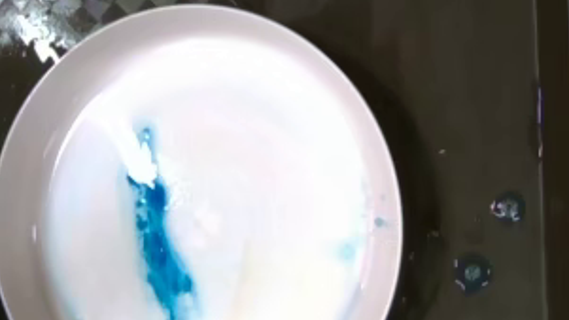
Which is farther away in this picture, pixel (464,258) or pixel (42,300)? Pixel (42,300)
Estimate the distance between the camera and pixel (227,186). 272 millimeters
What is the distance between the camera and pixel (431,156)? 252 millimeters
